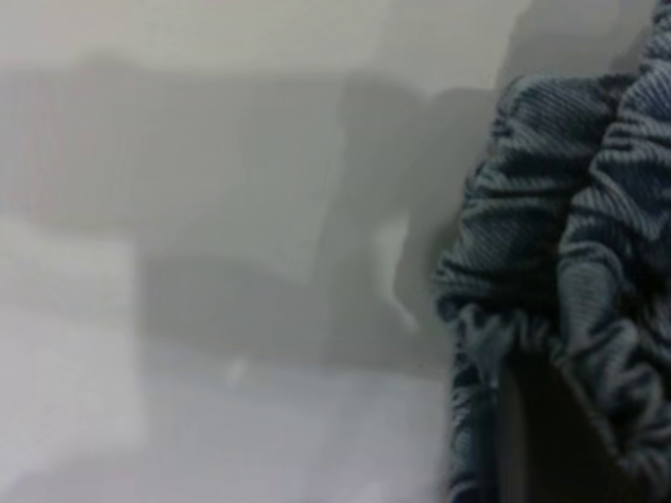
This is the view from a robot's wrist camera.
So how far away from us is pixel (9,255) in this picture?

roughly 175 mm

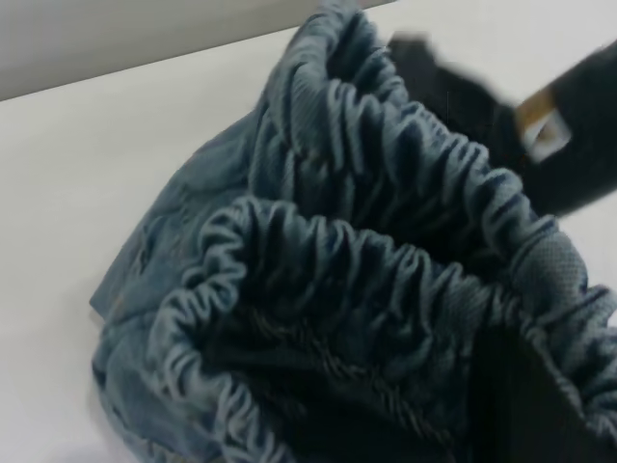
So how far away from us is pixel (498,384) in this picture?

roughly 103 mm

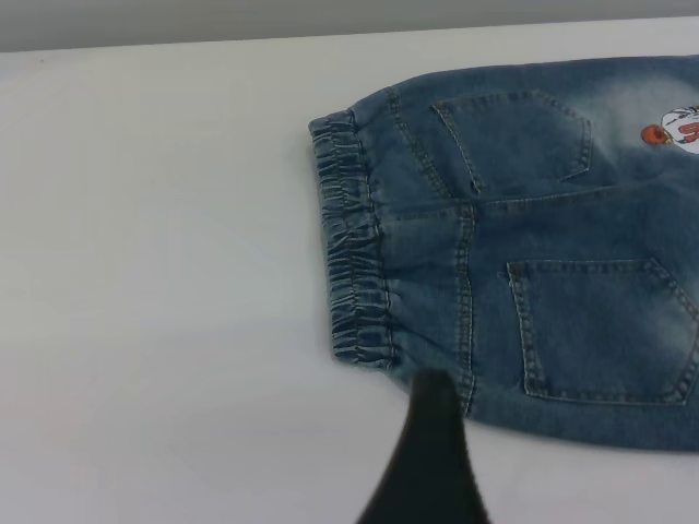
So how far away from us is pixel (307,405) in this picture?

roughly 387 mm

